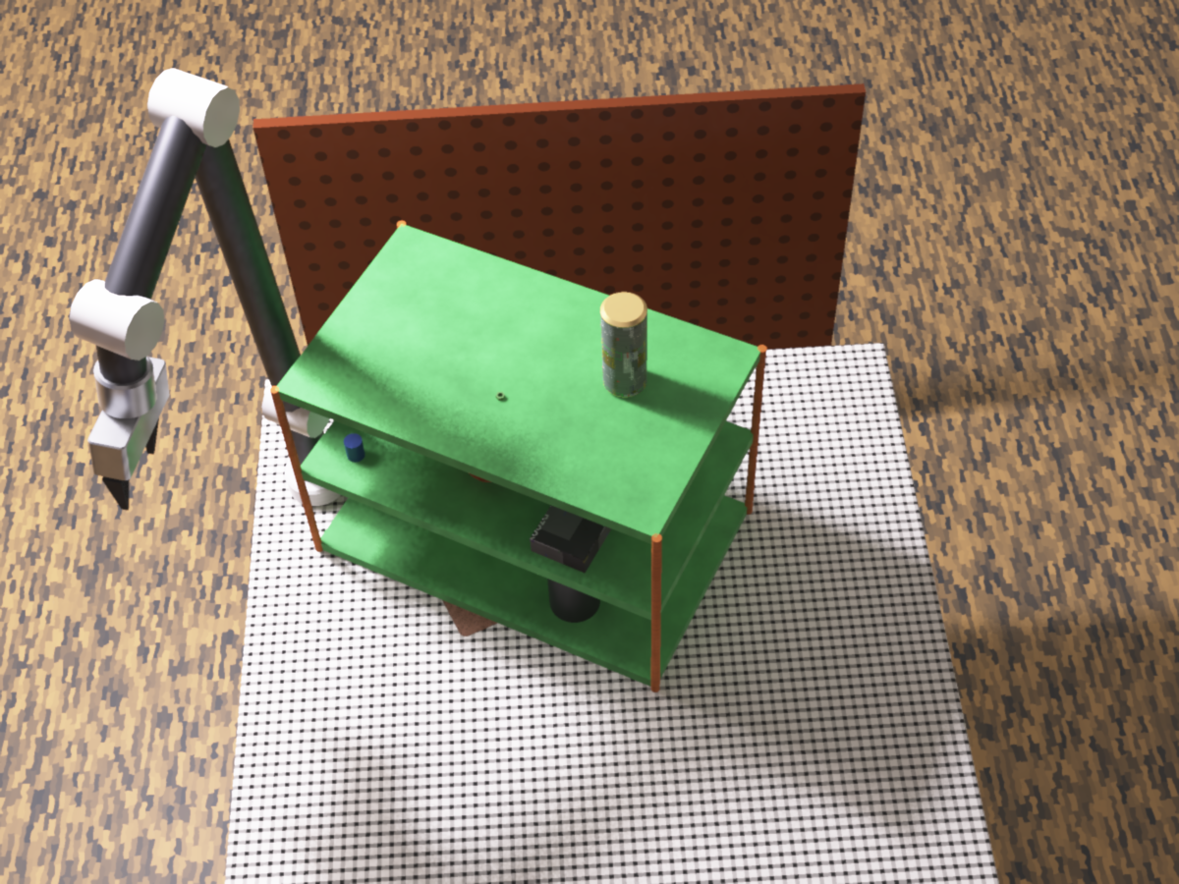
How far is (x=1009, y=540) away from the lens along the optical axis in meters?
3.05

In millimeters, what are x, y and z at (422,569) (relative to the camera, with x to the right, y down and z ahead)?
(-223, 171, 2230)

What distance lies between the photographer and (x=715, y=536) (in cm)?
224.9

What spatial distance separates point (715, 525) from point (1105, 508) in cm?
114.6

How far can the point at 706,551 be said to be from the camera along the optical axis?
7.333 ft

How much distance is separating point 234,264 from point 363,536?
0.49m

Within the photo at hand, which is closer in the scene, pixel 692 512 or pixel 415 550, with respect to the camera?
pixel 692 512

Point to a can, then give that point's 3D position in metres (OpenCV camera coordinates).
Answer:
[624,344], at (0.040, -0.111, 1.895)

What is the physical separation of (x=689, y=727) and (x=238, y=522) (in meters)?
1.31

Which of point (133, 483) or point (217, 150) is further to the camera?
point (133, 483)

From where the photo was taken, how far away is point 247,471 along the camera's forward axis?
3.20 m

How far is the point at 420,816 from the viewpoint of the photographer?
2034 millimetres

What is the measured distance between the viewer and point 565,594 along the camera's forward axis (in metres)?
2.12

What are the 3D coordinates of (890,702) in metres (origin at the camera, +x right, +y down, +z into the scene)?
(0.382, 0.331, 2.111)

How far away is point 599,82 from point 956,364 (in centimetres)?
111.6

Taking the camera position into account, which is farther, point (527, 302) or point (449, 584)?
point (449, 584)

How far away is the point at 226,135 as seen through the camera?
1.76m

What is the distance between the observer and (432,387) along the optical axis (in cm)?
199.4
